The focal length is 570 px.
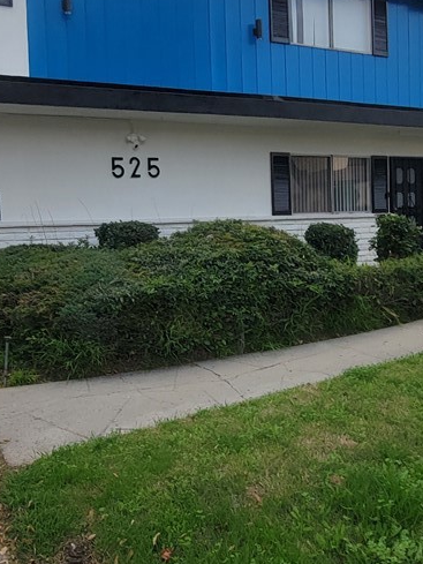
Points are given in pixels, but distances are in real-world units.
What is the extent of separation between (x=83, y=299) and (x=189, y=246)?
177cm

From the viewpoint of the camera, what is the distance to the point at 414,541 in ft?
9.03

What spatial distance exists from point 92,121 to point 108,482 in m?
8.21

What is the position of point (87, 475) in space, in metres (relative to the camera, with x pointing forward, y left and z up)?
(3.52, 0.76, -1.18)

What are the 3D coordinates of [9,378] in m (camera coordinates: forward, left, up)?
(5.62, 1.98, -0.94)

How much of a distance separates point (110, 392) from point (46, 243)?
513 centimetres

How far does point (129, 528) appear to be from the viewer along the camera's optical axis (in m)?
2.93

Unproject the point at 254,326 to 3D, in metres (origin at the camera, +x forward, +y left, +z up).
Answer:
(6.60, -0.49, -0.51)

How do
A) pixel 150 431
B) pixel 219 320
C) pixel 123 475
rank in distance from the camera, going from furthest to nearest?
pixel 219 320 > pixel 150 431 > pixel 123 475

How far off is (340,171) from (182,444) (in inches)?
413

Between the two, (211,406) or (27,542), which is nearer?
(27,542)

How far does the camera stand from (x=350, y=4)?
1241 centimetres

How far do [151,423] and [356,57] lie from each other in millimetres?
10746

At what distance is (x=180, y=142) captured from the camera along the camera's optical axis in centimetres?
1123

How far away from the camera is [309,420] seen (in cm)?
438

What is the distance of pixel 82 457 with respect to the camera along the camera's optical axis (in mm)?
3828

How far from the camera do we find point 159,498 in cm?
322

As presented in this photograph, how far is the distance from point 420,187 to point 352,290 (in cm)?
827

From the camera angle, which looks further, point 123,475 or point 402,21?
point 402,21

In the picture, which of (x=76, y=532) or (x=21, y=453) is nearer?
(x=76, y=532)

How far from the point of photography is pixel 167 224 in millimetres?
11114

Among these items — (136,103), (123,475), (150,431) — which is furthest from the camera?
(136,103)

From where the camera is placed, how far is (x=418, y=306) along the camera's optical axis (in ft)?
26.2
